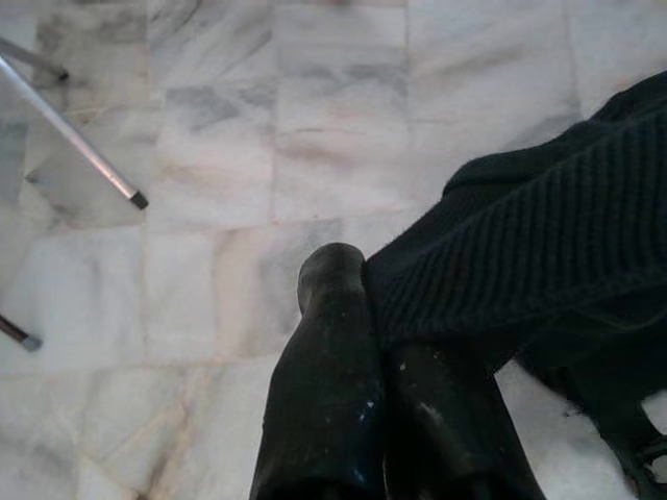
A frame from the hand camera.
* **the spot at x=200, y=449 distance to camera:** 0.70 m
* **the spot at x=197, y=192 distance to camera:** 0.84 m
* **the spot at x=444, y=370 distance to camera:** 0.06 m
